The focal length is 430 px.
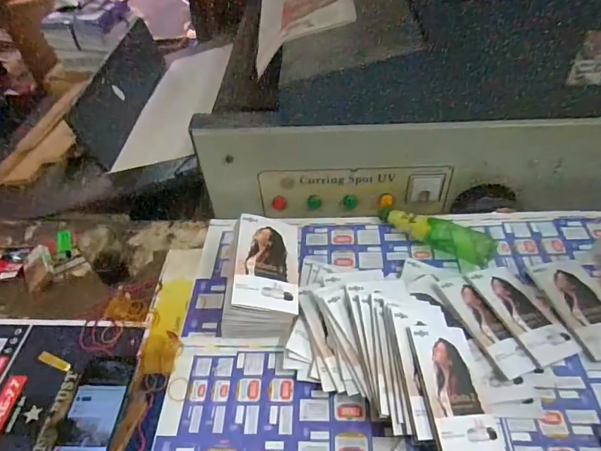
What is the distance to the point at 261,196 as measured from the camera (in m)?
0.906

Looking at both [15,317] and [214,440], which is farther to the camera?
[15,317]

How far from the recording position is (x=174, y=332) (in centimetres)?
69.7

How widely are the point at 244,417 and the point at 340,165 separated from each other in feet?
1.634

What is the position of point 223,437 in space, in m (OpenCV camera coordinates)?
(-0.106, 0.292, 0.571)

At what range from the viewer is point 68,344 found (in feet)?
2.256

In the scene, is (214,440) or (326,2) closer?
(214,440)

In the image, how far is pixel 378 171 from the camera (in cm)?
86.4

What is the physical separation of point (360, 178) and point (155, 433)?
584 millimetres

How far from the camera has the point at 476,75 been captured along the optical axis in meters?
0.806

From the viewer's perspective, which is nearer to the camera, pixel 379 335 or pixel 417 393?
pixel 417 393

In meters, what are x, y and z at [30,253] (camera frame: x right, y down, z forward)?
(-0.515, 0.054, 0.811)

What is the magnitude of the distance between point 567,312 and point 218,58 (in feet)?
4.051

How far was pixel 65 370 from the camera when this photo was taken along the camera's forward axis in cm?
65.8

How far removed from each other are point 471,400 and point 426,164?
464 mm

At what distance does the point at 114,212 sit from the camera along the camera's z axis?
40.86 inches

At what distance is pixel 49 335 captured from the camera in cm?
70.2

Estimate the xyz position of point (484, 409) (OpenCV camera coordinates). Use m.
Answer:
(0.249, 0.249, 0.561)

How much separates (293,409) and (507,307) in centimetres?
37.1

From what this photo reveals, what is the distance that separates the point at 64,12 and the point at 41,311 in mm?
1480

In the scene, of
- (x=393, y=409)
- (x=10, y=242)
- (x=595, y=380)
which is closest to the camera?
(x=393, y=409)

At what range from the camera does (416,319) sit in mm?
626

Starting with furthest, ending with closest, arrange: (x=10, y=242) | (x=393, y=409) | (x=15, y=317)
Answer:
(x=10, y=242), (x=15, y=317), (x=393, y=409)
